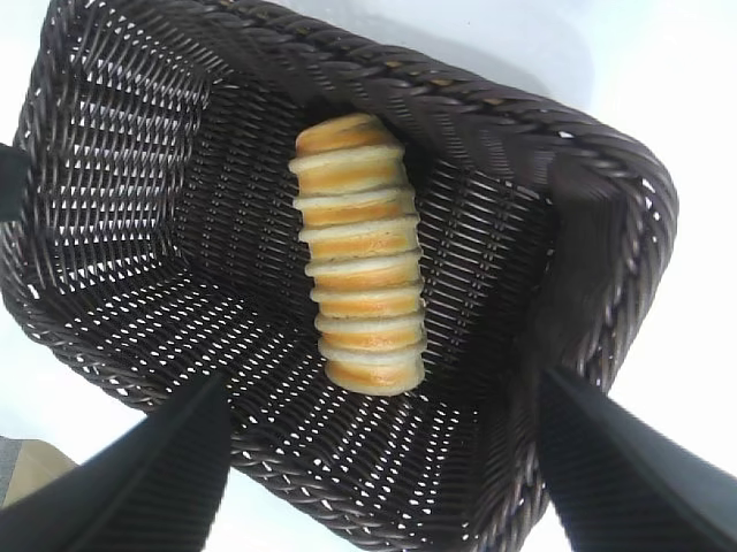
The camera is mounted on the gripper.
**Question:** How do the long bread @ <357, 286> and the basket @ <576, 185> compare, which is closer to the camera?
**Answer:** the basket

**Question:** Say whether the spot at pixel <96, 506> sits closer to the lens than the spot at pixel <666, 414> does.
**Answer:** yep

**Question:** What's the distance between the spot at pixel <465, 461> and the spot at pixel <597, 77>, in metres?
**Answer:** 0.207 meters

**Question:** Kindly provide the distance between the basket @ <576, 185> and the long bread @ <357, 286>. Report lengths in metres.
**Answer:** 0.110 meters

